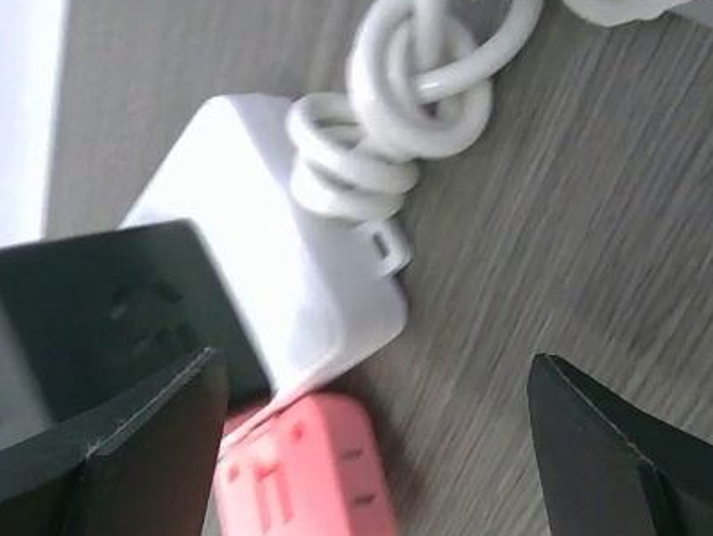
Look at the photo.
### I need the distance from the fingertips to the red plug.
6.0 cm

